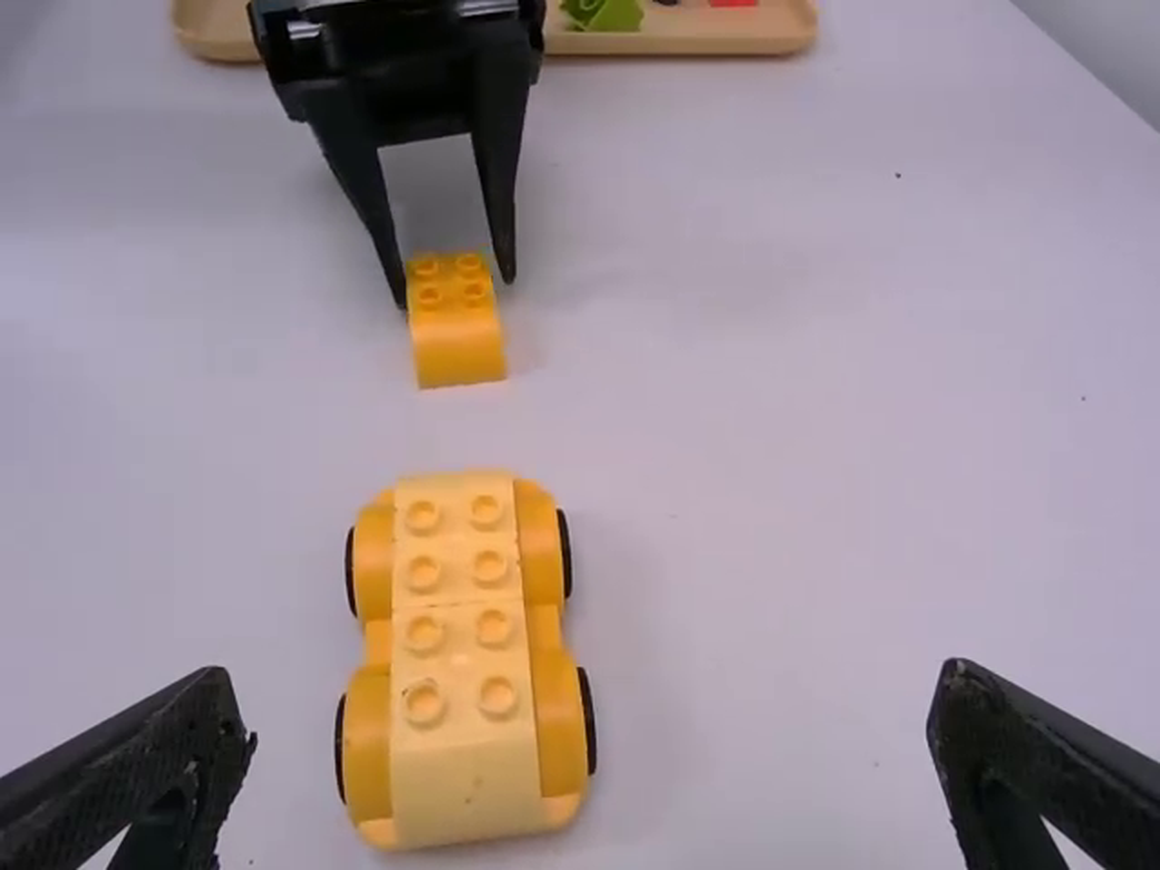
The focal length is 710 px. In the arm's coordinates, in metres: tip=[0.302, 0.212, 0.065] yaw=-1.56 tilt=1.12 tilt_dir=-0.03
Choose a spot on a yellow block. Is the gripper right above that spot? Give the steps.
Yellow block: at (455, 327)
Where the gripper would land: (558, 826)
Error right in the image ≈ -0.038 m
Error up in the image ≈ 0.154 m
Image right, in the arm's axes = (cos(yaw), sin(yaw)) = (cos(-1.56), sin(-1.56)) = (0.011, -1.000)
Image up, in the arm's axes = (-sin(yaw), cos(yaw)) = (1.000, 0.011)
Move = error right * image right + error up * image up = -0.038 * (0.011, -1.000) + 0.154 * (1.000, 0.011) = (0.154, 0.040) m
Goal = tip + move = (0.302, 0.212) + (0.154, 0.040) = (0.456, 0.252) m
Distance to move = sqrt(0.154^2 + 0.040^2) = 0.159 m
Lined up (within 0.02 m)? 0.159 >= 0.02, so no
